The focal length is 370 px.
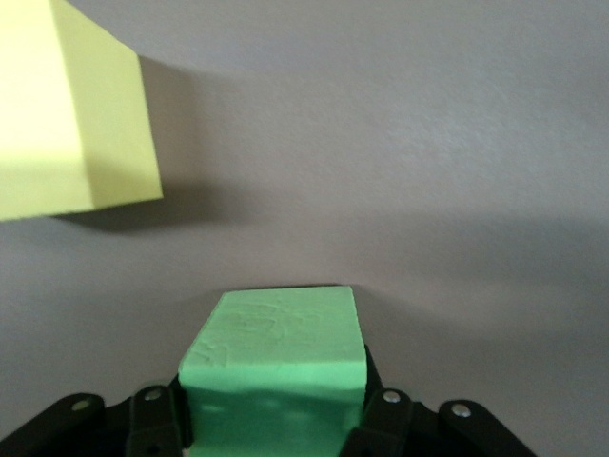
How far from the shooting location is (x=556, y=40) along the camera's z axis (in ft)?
0.519

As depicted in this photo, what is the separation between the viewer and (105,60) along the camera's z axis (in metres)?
0.126

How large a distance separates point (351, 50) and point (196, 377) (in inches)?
5.56

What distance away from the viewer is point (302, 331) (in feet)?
0.431

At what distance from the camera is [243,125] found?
0.162 meters

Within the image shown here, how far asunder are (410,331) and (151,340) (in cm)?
12.6

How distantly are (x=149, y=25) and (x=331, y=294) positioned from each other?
0.139 meters

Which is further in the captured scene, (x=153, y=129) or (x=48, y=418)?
(x=153, y=129)

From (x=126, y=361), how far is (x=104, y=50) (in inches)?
5.45

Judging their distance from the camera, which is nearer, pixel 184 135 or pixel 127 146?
pixel 127 146

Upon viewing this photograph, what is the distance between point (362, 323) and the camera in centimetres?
17.8

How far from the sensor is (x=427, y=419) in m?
0.111

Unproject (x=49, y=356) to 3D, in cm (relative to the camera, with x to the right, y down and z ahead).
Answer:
(-12.7, 6.1, 17.9)

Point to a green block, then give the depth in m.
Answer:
[276, 362], 0.113 m

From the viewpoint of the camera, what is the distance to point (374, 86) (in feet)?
0.527

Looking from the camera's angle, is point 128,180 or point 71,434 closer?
point 71,434

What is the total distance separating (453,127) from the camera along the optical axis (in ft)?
0.537

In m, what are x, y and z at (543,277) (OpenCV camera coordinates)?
(0.114, 0.022, 0.176)
